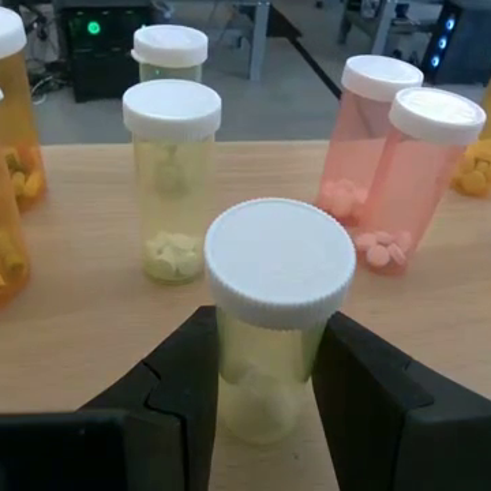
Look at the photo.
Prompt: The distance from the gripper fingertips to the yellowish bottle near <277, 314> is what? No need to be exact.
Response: ~4 cm

